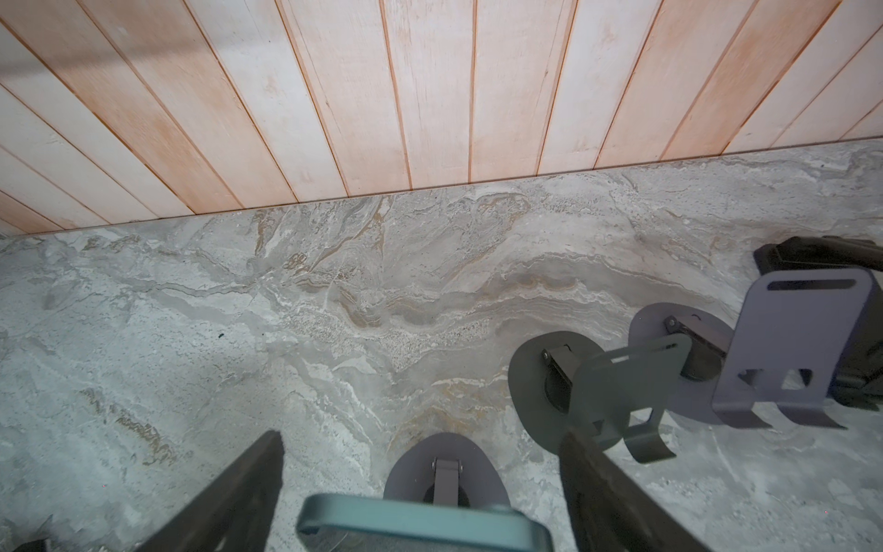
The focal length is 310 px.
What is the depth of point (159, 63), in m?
0.258
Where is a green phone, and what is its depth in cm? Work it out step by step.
Position in the image: (341, 522)
Edge pixels: (297, 522), (538, 522)
Apparent span = 538 - 297 = 241 px
Actual span ≈ 6.4 cm
Distance from the camera = focal length · actual span / apparent span = 310 · 6.4 / 241 = 8.2 cm
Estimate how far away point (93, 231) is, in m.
0.377
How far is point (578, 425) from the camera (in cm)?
17.6
